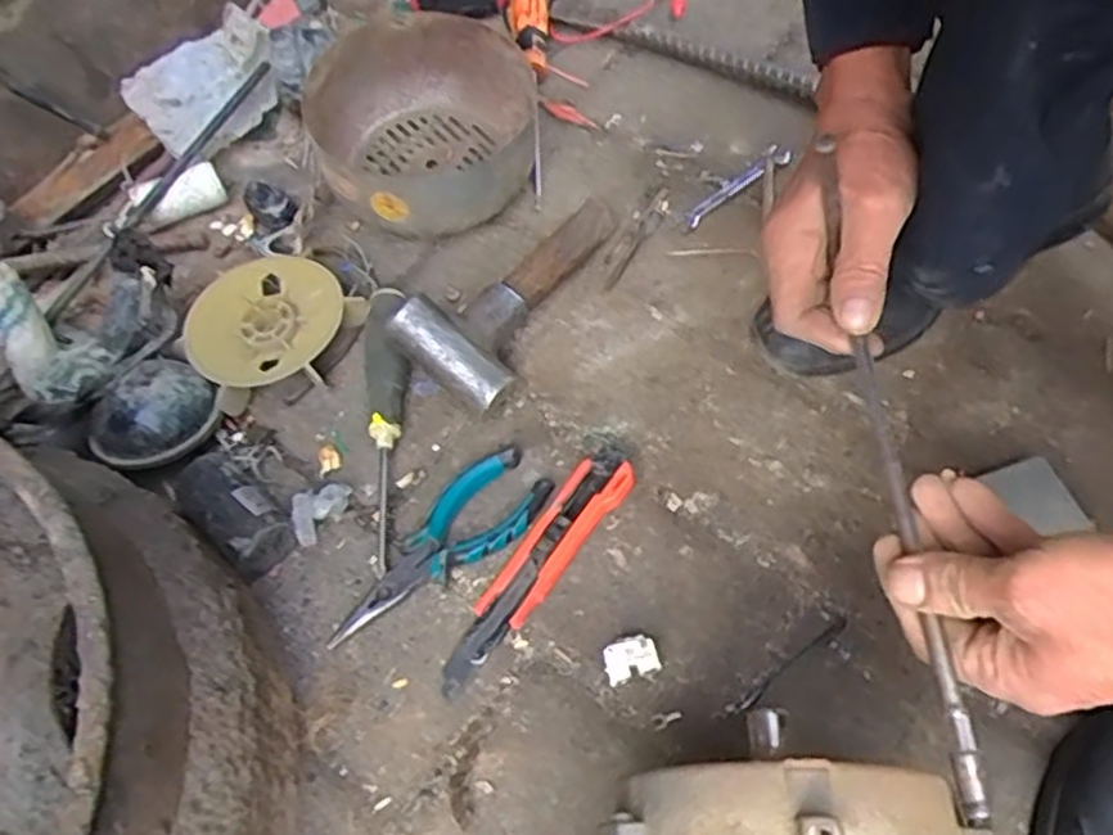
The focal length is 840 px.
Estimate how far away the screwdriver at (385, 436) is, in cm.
56.5
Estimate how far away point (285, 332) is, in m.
0.582
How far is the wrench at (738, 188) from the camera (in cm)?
66.6
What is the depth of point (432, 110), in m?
0.633
